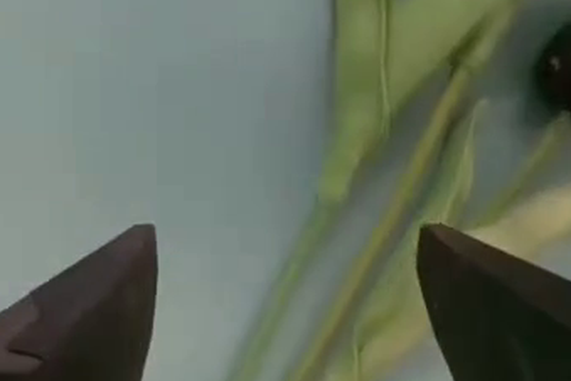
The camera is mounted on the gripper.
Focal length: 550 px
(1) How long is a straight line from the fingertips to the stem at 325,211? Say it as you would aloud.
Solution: Five centimetres
